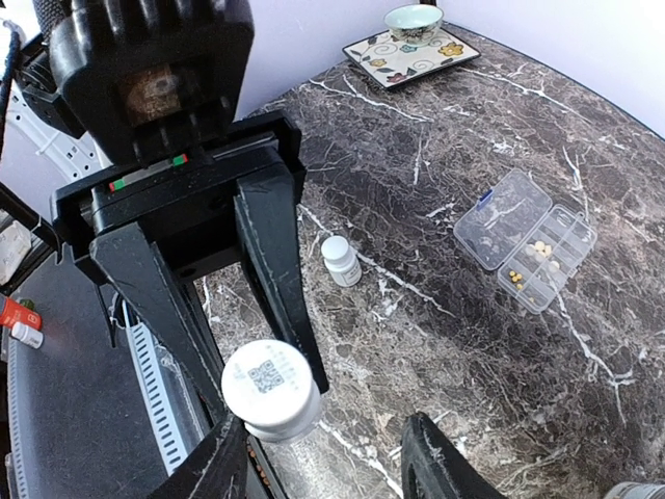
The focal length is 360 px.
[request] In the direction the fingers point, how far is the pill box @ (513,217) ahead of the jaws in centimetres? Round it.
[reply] About 30 cm
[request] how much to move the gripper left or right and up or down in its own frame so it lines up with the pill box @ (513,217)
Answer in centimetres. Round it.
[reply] Right: 23 cm; down: 4 cm
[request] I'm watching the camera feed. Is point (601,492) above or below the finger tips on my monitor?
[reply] Below
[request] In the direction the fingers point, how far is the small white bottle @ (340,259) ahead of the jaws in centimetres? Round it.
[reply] About 25 cm
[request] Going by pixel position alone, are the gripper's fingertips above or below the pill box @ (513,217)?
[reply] Below
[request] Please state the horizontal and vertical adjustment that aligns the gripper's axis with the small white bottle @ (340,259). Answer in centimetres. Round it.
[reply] Right: 2 cm; down: 7 cm
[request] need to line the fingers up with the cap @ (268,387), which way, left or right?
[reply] Left
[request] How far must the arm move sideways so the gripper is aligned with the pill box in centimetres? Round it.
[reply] Right: 23 cm
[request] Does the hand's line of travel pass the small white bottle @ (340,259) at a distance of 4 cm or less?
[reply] No
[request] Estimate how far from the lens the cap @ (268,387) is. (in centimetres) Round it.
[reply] About 9 cm
